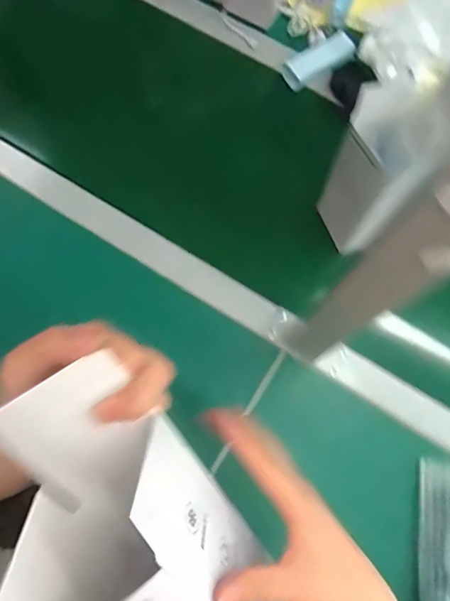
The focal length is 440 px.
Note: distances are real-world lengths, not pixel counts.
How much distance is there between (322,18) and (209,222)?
439mm

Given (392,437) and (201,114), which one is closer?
(392,437)

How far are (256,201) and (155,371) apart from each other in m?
0.796

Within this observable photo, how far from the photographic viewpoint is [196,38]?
2.323 feet

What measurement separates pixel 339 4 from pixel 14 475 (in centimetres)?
73.0

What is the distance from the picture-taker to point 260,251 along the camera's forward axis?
1.027 meters

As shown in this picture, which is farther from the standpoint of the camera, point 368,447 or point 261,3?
point 261,3

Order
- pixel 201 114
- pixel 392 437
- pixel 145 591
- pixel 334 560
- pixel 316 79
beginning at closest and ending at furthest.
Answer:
pixel 145 591 < pixel 334 560 < pixel 392 437 < pixel 316 79 < pixel 201 114

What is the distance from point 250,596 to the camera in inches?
9.39

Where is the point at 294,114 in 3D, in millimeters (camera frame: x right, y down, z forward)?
(139, -372, 888)

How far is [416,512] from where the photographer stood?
1.523ft

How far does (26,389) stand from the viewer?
0.691 ft

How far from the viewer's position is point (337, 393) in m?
0.515

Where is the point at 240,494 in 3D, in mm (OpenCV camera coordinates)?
(17, 208, 473)

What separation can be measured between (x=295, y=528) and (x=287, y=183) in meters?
0.808

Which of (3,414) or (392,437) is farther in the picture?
(392,437)

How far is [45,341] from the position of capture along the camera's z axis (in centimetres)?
21.2

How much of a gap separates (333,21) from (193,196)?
0.408m

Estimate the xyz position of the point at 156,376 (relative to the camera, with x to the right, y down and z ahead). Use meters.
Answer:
(-0.036, 0.040, 0.231)

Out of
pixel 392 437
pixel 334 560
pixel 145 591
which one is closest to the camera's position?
pixel 145 591

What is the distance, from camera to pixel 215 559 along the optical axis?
24.6cm

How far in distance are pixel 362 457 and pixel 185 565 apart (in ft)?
1.078

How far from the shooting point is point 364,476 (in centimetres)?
49.4
